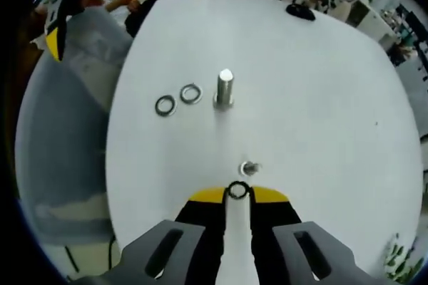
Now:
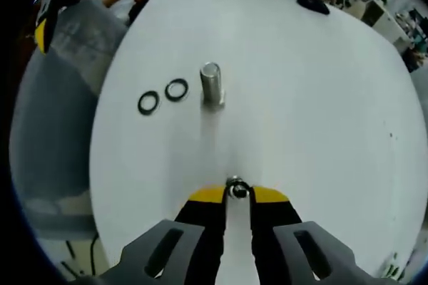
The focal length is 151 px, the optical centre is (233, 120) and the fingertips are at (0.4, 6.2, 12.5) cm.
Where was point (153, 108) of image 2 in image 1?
[169, 110]
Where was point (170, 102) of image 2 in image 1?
[185, 105]
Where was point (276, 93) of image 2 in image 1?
[274, 95]
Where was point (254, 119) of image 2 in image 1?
[257, 118]
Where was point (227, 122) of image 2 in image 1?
[235, 124]
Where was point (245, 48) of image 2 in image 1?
[244, 56]
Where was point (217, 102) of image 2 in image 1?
[227, 106]
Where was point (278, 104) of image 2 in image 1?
[276, 105]
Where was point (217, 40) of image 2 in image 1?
[219, 49]
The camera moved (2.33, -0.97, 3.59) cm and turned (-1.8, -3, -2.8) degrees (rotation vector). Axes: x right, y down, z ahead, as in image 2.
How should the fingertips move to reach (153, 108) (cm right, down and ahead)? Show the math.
Same point in image 1: (169, 110)
Lens distortion: too large to triangulate
Depth by eye ≈ 17.9 cm
Right of the camera ≈ -10.6 cm
Down from the camera ≈ -1.6 cm
From the fingertips = (right, down, depth) − fingertips = (-10.6, -1.6, 17.9) − (0.4, 6.2, 12.5) = (-11.0, -7.8, 5.4) cm
Between the fingers? no
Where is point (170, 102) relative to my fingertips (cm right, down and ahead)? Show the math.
Same point in image 1: (185, 105)
Lens distortion: too large to triangulate
Depth by eye ≈ 18.4 cm
Right of the camera ≈ -8.1 cm
Down from the camera ≈ -2.4 cm
From the fingertips = (right, down, depth) − fingertips = (-8.1, -2.4, 18.4) − (0.4, 6.2, 12.5) = (-8.5, -8.6, 5.9) cm
Between the fingers? no
